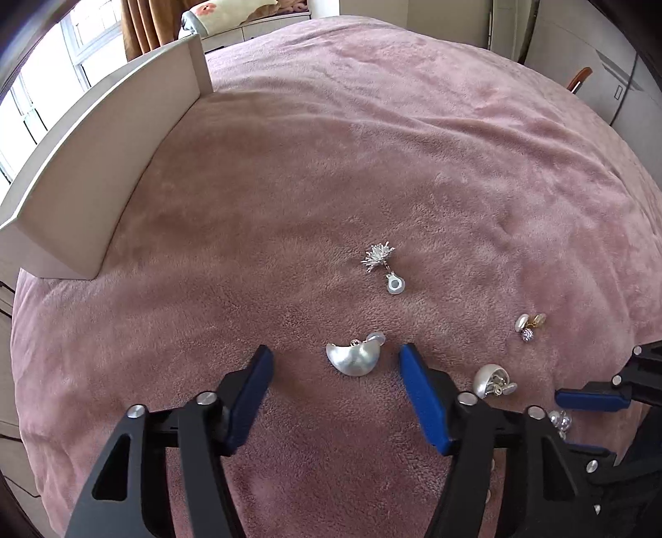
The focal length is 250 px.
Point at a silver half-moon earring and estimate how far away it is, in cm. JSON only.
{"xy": [352, 359], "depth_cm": 11.2}
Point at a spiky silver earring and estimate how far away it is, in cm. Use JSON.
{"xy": [379, 257], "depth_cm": 13.5}
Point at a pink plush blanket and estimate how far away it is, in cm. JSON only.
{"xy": [372, 145], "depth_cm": 16.9}
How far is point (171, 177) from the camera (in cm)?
16.4
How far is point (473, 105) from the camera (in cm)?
18.6
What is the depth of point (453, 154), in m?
0.166
